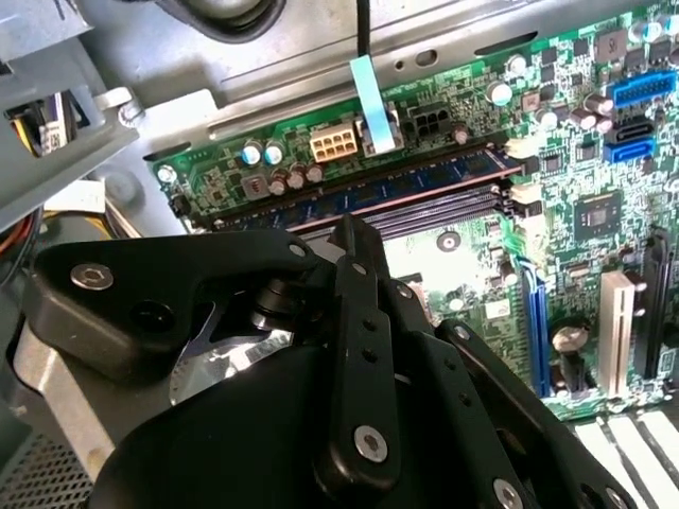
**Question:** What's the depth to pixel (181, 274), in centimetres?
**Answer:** 8.1 centimeters

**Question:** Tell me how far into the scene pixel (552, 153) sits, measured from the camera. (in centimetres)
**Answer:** 18.8 centimeters

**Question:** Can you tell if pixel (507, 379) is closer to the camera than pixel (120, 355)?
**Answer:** no

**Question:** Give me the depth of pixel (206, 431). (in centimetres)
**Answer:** 6.0 centimeters

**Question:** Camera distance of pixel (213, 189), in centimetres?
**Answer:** 19.8 centimeters

